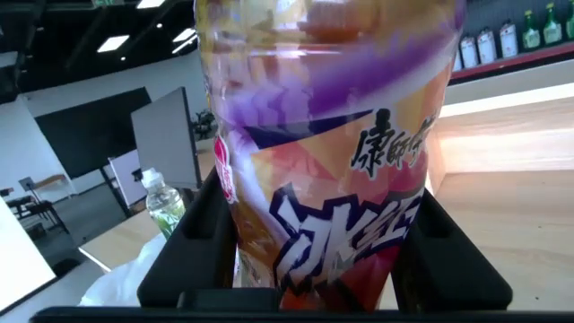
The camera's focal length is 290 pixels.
Distance from camera to the surface at x=169, y=106 minus distance to the surface at x=415, y=286: what is it (meters)? Number only. 0.833
For the surface at x=149, y=226 and the surface at x=404, y=248, which is farther from the camera? surface at x=149, y=226
How far does the surface at x=73, y=293 lie from the point of view of this shot (meters)? Number only. 2.996
How far away does the surface at x=378, y=131 sit from the point where this was shot (meters)? Number only. 0.063
What depth does the camera see the surface at x=180, y=230 at (meters)? Number only. 0.083
What distance is there between the surface at x=73, y=293 and the surface at x=378, y=131 (meters)? Number only. 3.894
